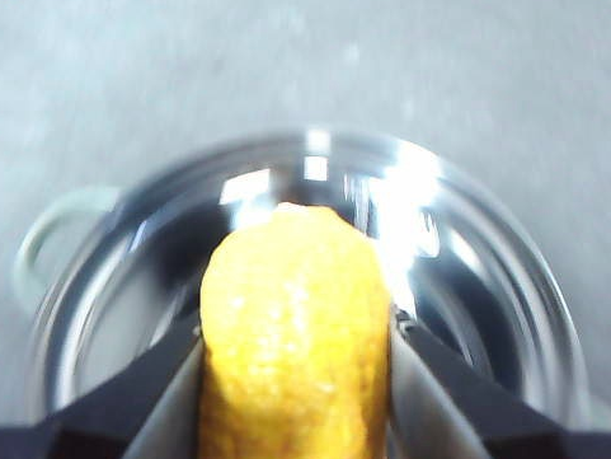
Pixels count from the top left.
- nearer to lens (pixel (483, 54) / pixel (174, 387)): pixel (174, 387)
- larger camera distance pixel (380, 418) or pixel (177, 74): pixel (177, 74)
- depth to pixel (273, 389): 9.9 centimetres
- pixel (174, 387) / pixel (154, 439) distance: 0.9 centimetres
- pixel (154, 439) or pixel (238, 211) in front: pixel (154, 439)
